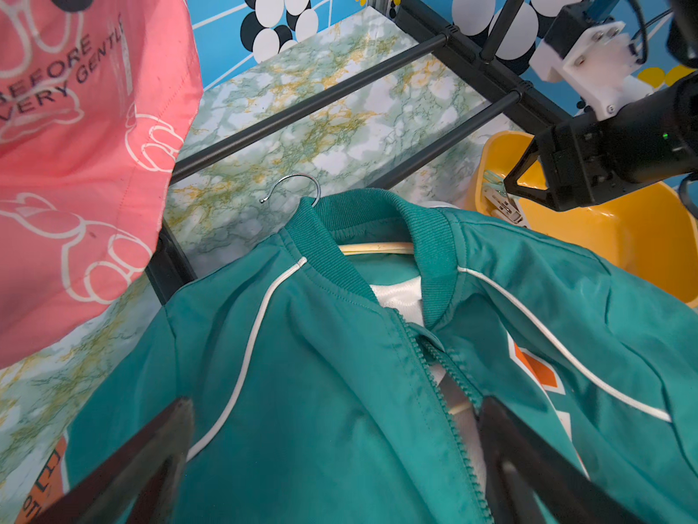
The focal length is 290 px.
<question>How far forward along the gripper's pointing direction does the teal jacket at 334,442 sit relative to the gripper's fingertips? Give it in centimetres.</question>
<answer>3.0 centimeters or so.</answer>
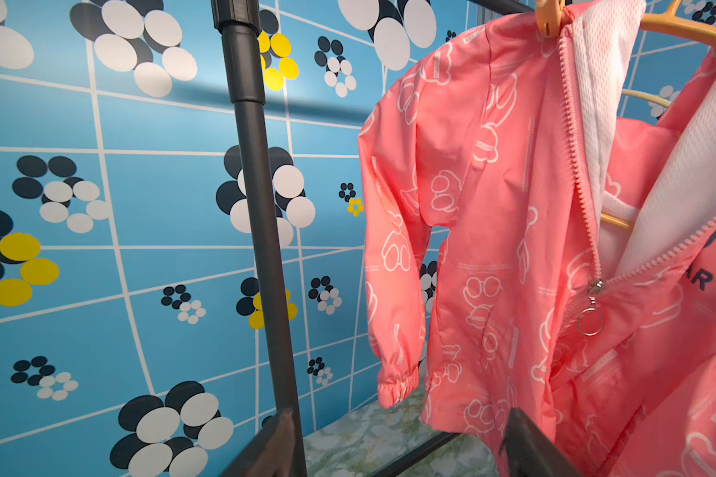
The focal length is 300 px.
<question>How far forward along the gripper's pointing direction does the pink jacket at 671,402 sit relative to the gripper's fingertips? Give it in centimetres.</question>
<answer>7.3 centimeters or so.</answer>
